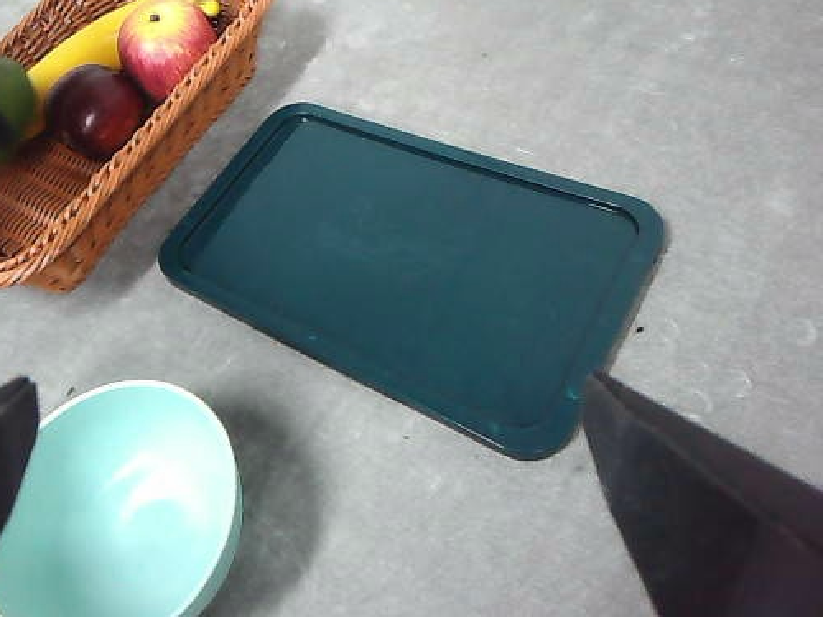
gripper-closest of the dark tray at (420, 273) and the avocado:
The dark tray
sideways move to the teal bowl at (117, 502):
9.8 cm left
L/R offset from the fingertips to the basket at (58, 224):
14.3 cm left
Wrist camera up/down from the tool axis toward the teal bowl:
Down
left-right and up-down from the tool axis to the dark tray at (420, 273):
6.2 cm right / 10.8 cm down
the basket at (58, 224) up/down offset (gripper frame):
8.4 cm down
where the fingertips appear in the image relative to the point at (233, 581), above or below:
Above
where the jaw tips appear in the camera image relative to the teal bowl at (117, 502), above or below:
Above
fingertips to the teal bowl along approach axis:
19.7 cm
